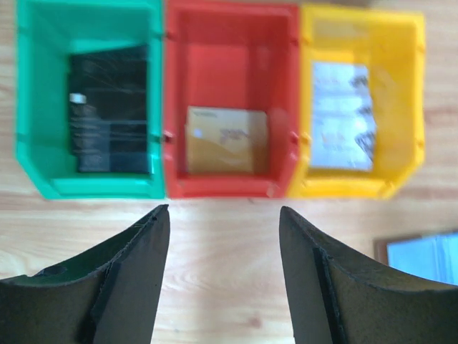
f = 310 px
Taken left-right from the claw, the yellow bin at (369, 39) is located 14.7 centimeters to the right.
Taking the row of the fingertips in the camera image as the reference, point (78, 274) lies below it.
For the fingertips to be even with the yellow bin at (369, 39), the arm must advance 22.6 centimeters.
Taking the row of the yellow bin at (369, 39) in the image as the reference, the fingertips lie below it.
